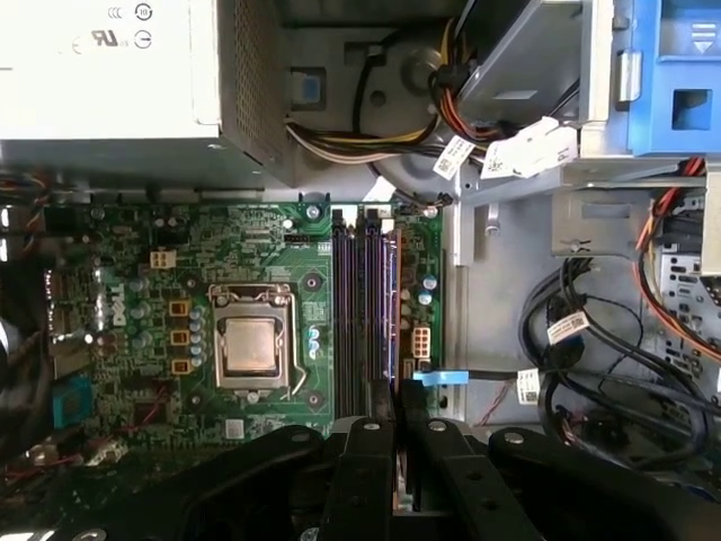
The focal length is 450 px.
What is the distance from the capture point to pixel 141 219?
273 mm

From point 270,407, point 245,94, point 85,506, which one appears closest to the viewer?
point 245,94

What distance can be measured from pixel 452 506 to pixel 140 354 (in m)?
0.253

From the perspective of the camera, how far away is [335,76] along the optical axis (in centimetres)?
27.5

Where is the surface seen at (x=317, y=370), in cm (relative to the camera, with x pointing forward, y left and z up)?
(28.3, 2.8, -6.0)

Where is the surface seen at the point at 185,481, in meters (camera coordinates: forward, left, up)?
(0.090, 0.036, -0.042)

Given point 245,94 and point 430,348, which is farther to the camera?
point 430,348

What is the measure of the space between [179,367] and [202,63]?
20.2 centimetres

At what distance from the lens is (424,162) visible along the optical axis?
0.283m

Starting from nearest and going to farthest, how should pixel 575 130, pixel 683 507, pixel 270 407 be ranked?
pixel 683 507
pixel 575 130
pixel 270 407

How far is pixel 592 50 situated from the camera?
0.121 meters

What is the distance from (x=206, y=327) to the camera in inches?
10.95

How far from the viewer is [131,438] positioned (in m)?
0.286

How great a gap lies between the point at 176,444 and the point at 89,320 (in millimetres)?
96

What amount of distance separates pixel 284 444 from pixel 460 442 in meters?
0.043

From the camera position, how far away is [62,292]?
10.88 inches

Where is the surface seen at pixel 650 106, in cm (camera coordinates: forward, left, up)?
(12.0, -7.9, 4.6)

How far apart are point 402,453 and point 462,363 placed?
17.8 centimetres

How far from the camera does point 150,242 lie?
0.274 metres

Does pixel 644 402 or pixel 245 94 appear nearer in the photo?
pixel 245 94

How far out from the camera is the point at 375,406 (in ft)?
0.467

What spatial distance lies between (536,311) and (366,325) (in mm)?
116

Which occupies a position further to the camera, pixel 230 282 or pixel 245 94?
pixel 230 282
